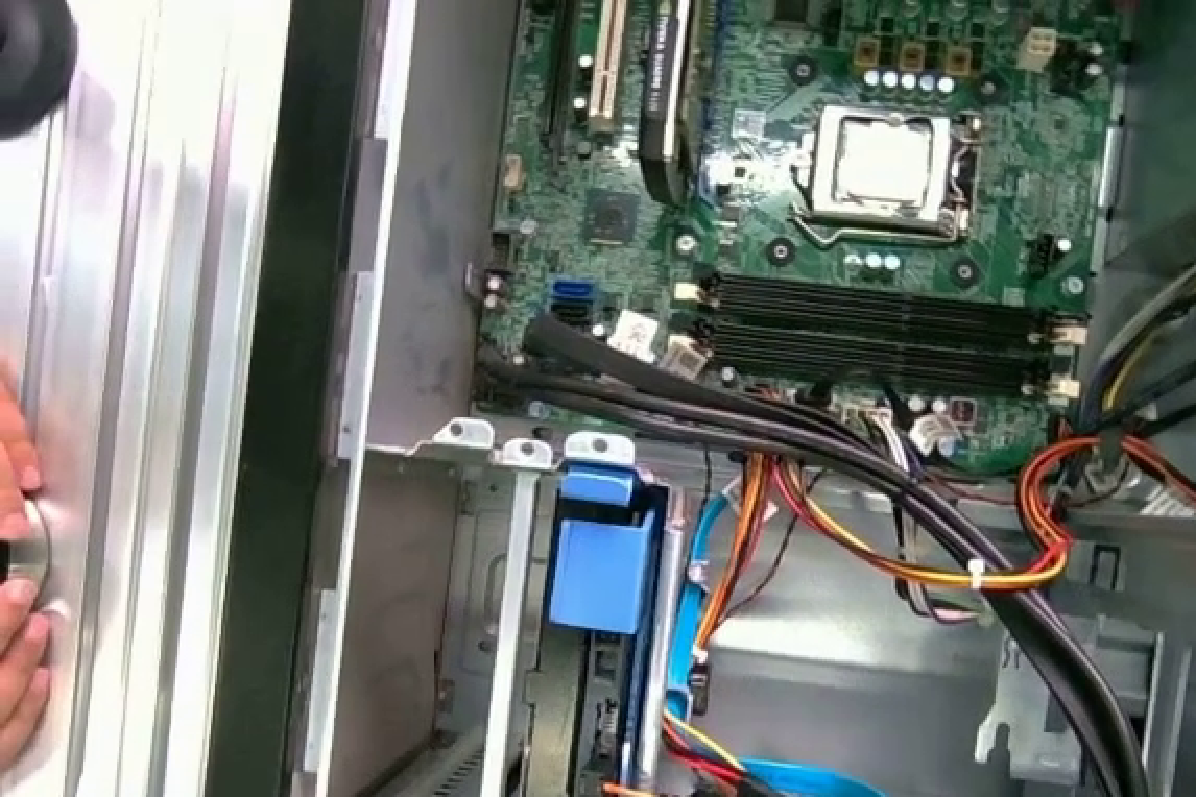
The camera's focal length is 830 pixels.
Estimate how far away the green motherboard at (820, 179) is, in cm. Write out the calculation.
True size: about 24.6 cm
Edge pixels: (499, 179), (1098, 179)
Apparent size = 1098 - 499 = 599 px
Depth = focal length * true size / apparent size = 830 * 24.6 / 599 = 34.1 cm
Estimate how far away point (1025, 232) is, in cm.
33.5
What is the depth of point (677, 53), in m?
0.27
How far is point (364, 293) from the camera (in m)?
0.20
